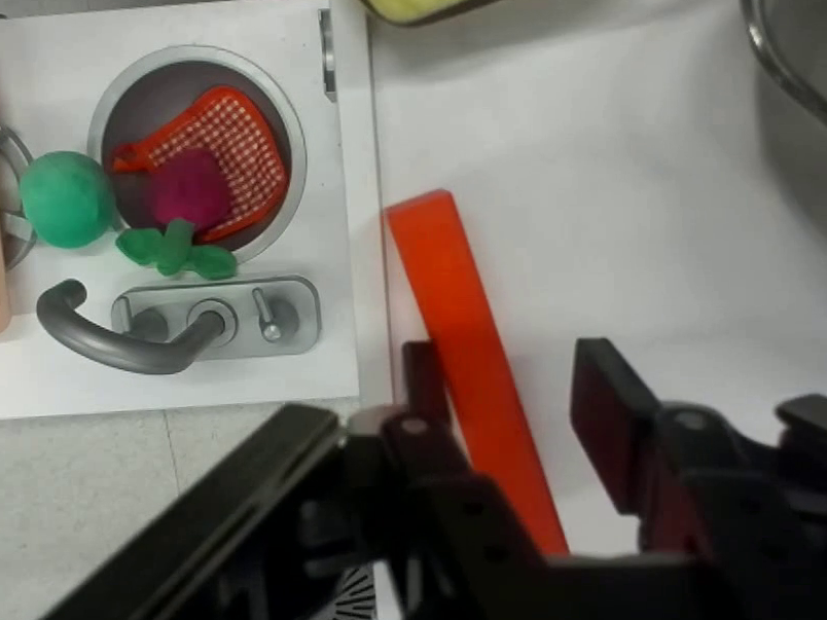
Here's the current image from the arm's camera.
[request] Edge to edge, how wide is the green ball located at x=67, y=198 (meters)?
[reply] Best guess: 0.060 m.
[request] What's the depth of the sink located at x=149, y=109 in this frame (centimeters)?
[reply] Roughly 57.5 cm.
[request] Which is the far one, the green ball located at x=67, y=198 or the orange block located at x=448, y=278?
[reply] The green ball sits farther back.
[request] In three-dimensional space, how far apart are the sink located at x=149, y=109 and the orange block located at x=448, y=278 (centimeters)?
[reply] Straight line: 46.0 cm.
